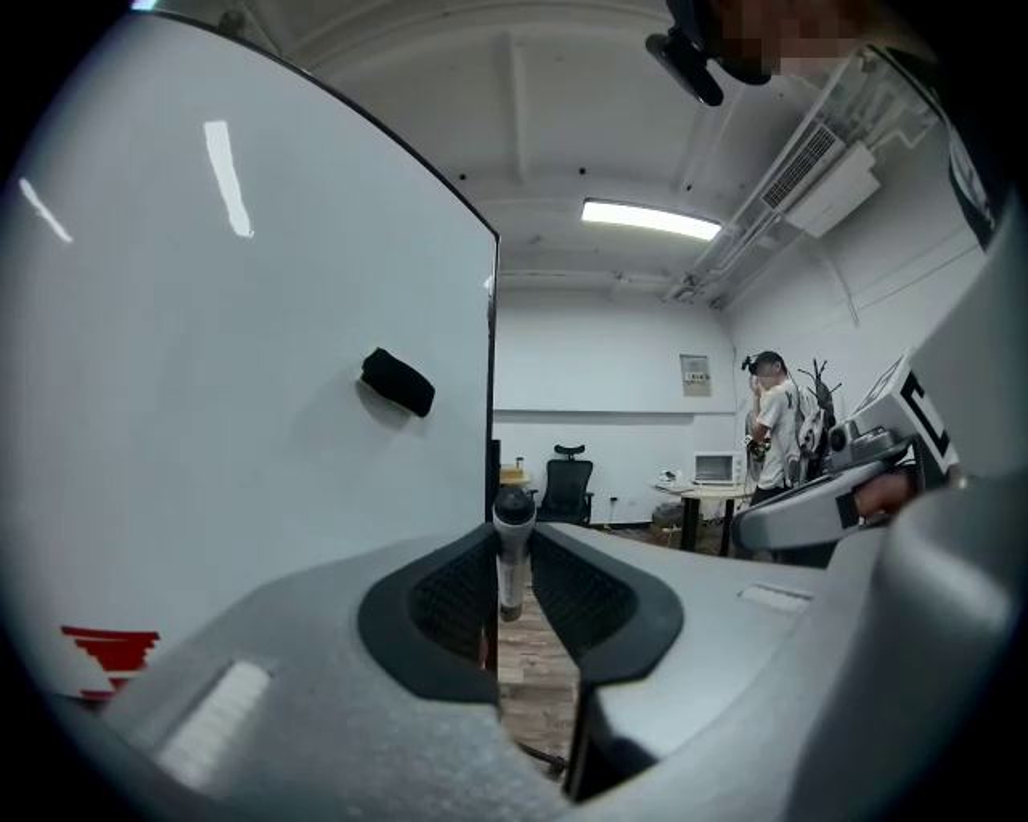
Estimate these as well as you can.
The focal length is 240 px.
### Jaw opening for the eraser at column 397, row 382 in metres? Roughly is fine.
~0.06 metres

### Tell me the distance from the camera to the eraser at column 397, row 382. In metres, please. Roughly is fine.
~0.32 metres

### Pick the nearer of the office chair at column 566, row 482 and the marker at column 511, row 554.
the marker

